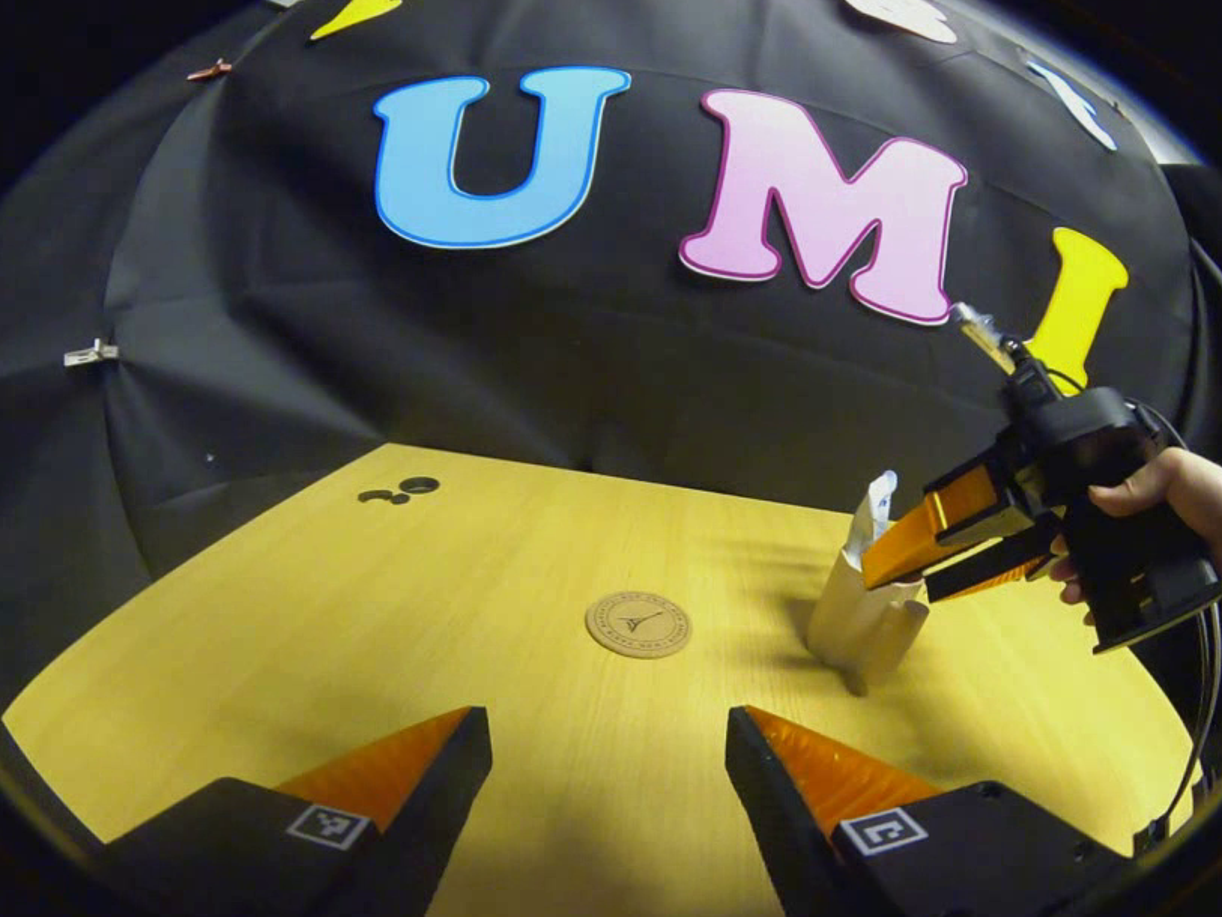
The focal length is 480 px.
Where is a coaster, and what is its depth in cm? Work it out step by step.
Pixel: (638, 624)
Edges: (585, 625), (692, 625)
Size in the image = 692 - 585 = 107 px
Physical size ~ 9.1 cm
Distance = focal length * physical size / size in the image = 480 * 9.1 / 107 = 40.8 cm
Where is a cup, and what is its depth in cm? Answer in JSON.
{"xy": [857, 629], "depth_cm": 32.6}
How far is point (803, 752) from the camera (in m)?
0.111
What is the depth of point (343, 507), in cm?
49.4
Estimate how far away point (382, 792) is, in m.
0.085
